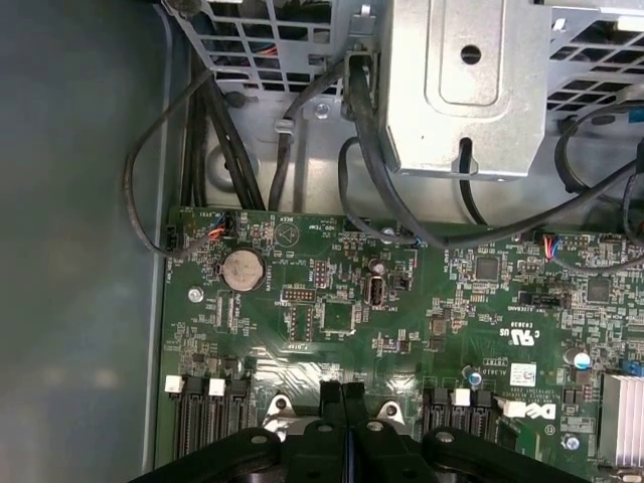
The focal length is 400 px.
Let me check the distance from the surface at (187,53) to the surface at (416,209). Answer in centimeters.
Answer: about 14.4 cm
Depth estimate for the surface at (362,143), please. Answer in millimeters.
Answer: about 133 mm
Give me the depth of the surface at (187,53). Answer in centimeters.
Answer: about 20.2 cm
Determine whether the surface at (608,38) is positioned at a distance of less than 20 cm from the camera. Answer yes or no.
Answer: yes
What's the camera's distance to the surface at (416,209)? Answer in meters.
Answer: about 0.216 m
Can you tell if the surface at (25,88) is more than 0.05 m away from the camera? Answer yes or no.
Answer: yes
